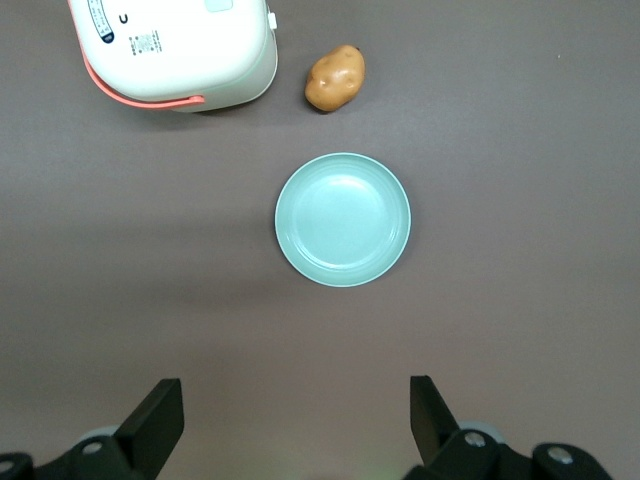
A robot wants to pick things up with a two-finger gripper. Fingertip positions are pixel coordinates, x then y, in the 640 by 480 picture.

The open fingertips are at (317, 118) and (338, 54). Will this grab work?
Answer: No

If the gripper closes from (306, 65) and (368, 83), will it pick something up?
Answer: Yes

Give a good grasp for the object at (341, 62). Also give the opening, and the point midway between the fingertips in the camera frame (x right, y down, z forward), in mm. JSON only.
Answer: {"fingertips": [[318, 52], [351, 108]], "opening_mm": 86, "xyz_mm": [14, -219, 526]}

